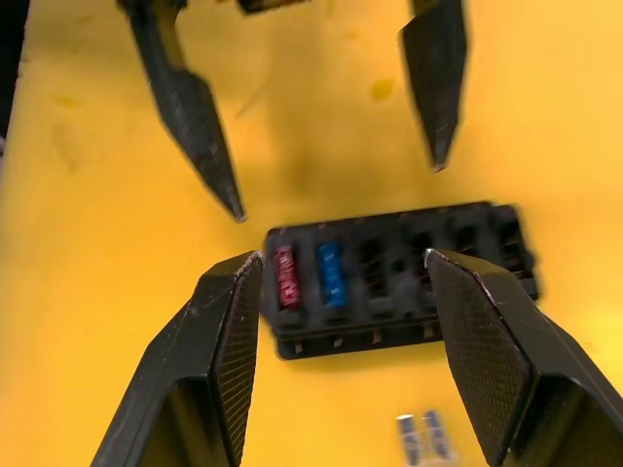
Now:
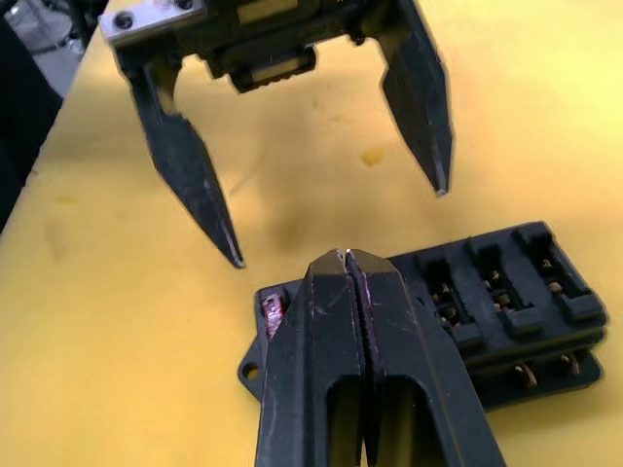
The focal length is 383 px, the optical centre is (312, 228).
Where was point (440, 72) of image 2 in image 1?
[463, 45]
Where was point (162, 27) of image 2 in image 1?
out of view
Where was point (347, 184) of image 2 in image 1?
[352, 121]
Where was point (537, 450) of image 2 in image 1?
hidden
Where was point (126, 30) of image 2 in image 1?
out of view
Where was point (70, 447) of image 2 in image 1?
[114, 339]
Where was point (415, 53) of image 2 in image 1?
[444, 19]
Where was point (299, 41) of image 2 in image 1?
out of view
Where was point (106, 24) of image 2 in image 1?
out of view
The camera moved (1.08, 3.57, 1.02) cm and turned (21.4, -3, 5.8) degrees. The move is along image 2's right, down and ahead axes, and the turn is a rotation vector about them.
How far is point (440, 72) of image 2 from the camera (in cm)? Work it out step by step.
Match in image 1: (463, 45)
Lens distortion: small
Without the rotation = (463, 45) rotated by (-21.4, 3, -5.8) degrees = (459, 185)
Shift in y = 185 − 72 = 113 px
Pixels from centre = 185 − 228 = -43 px
Depth = (focal length × move down − pixels from centre × move ahead) ÷ shift = (383 × 3.57 − (-43) × 1.02) ÷ 113 = (1367.31 − (-43.86)) ÷ 113 = 1411.17 ÷ 113 = 12.5 cm
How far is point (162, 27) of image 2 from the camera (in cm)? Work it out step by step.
Match in image 1: out of view, so can't triangulate
Depth by eye ≈ 11.5 cm
